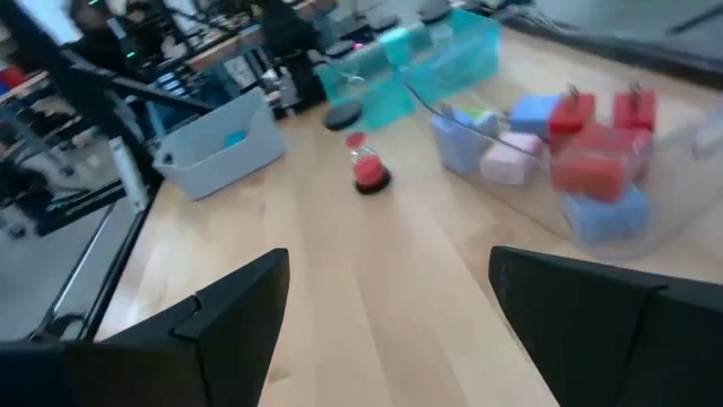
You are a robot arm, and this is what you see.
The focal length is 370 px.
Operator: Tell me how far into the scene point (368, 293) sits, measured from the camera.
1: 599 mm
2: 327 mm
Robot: 2
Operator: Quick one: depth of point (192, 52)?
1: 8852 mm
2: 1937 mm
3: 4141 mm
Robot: 2
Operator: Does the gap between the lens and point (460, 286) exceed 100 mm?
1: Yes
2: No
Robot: 1
